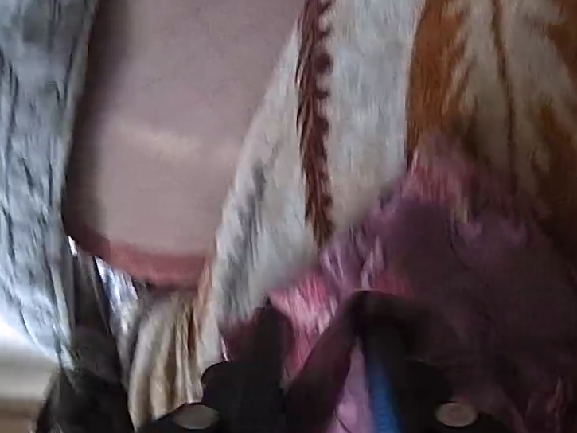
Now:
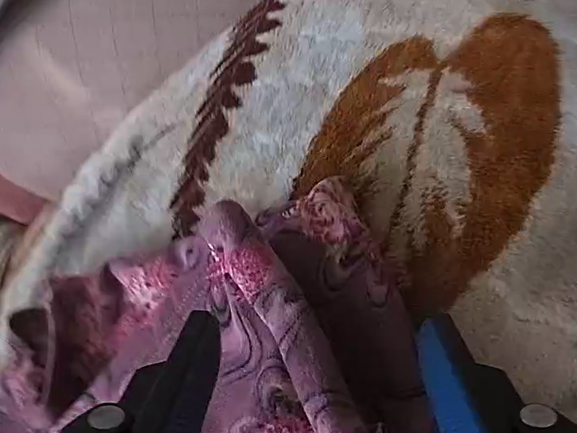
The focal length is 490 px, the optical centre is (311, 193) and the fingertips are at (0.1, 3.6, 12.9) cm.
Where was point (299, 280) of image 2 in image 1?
[435, 252]
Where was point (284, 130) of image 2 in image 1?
[378, 101]
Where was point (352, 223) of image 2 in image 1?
[465, 171]
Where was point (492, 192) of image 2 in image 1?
out of view
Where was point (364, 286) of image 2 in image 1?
[502, 235]
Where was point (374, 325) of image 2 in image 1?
[524, 273]
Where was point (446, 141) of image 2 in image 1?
[531, 44]
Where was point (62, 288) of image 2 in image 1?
[235, 334]
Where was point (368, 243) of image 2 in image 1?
[492, 186]
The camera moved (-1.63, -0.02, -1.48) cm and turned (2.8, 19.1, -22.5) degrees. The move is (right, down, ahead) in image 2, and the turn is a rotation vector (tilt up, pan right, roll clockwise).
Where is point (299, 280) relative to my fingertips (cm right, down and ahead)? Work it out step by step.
Same point in image 1: (435, 252)
Lens distortion: small
Without the rotation = (435, 252) rotated by (-2.8, -19.1, 22.5) degrees = (237, 286)
Shift in x = 237 - 299 = -62 px
Pixels from centre = 237 - 311 = -74 px
Depth = (focal length * move right - pixels from centre * move ahead) / shift = (490 * (-1.63) - (-74) * (-1.48)) / (-62) = (-798.7 - 109.52) / (-62) = -908.22 / (-62) = 14.6 cm
Right of the camera = (x - centre x) * depth / focal length = (299 - 311) * 14.6 / 490 = -0.4 cm
Down from the camera = (y - centre y) * depth / focal length = (280 - 193) * 14.6 / 490 = 2.6 cm
Offset = (right, down, depth) - fingertips = (-0.4, 2.6, 14.6) - (0.1, 3.6, 12.9) = (-0.5, -1.0, 1.7) cm
Between the fingers? no
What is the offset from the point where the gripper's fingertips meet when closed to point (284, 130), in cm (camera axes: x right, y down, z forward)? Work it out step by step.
Same point in image 1: (378, 101)
Lens distortion: small
Without the rotation = (378, 101) rotated by (-2.8, -19.1, 22.5) degrees = (243, 126)
Shift in x = 243 - 284 = -41 px
Pixels from centre = 243 - 311 = -68 px
Depth = (focal length * move right - pixels from centre * move ahead) / shift = (490 * (-1.63) - (-68) * (-1.48)) / (-41) = (-798.7 - 100.64) / (-41) = -899.34 / (-41) = 21.9 cm
Right of the camera = (x - centre x) * depth / focal length = (284 - 311) * 21.9 / 490 = -1.2 cm
Down from the camera = (y - centre y) * depth / focal length = (130 - 193) * 21.9 / 490 = -2.8 cm
Offset = (right, down, depth) - fingertips = (-1.2, -2.8, 21.9) - (0.1, 3.6, 12.9) = (-1.3, -6.4, 9.0) cm
Between the fingers? no
